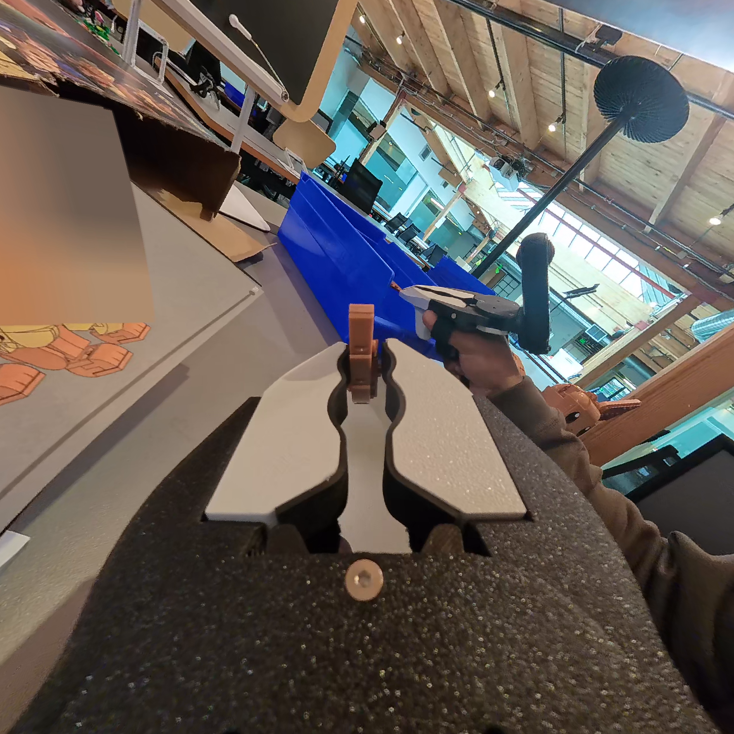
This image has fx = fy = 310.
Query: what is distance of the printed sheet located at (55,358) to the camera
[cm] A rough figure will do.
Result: 9 centimeters.
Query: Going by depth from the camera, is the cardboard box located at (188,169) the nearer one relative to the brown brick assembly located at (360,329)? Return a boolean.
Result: False
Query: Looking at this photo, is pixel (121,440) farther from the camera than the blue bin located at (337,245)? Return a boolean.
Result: False
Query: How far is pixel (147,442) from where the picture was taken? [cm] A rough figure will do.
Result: 15 centimeters.
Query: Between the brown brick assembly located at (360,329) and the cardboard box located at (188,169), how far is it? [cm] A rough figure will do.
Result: 40 centimeters.
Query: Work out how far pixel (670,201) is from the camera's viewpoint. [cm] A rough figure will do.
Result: 403 centimeters.
